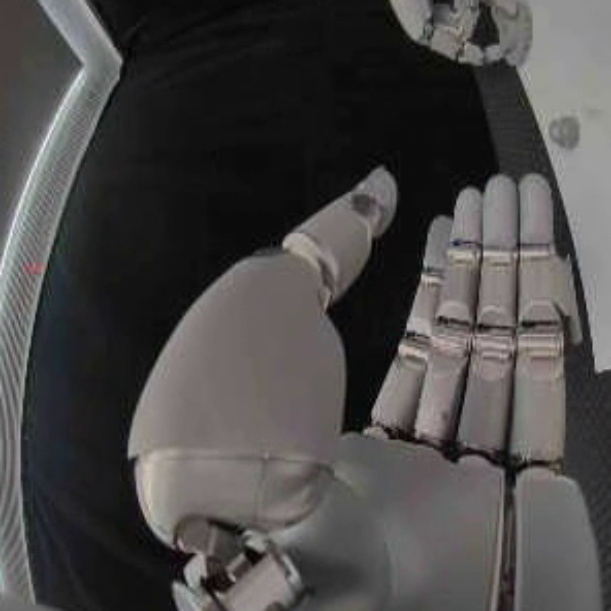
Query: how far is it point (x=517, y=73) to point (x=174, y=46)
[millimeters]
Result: Estimated: 1628 mm.
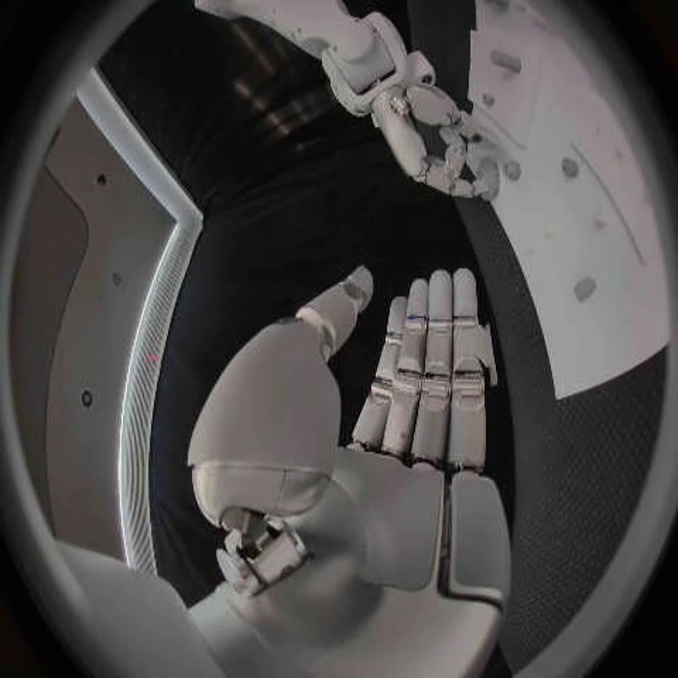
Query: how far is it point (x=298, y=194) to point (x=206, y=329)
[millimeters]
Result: Estimated: 844 mm.
